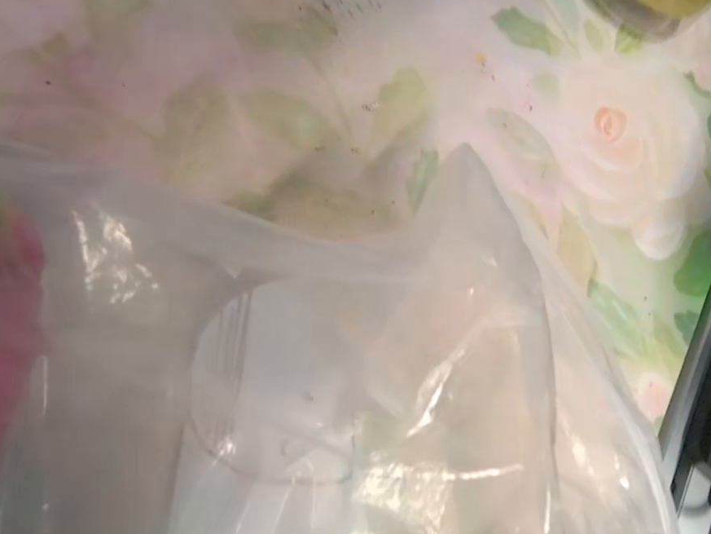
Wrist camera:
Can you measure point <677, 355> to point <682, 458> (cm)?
About 5.4 centimetres, straight-line.
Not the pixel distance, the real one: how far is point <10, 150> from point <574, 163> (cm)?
26.9 centimetres
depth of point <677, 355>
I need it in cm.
About 28.7 centimetres.
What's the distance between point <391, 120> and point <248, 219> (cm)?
About 8.9 centimetres apart.
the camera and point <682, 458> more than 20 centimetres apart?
yes
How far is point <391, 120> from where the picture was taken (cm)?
Roughly 28.6 centimetres.
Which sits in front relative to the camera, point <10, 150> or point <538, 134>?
Looks like point <10, 150>.
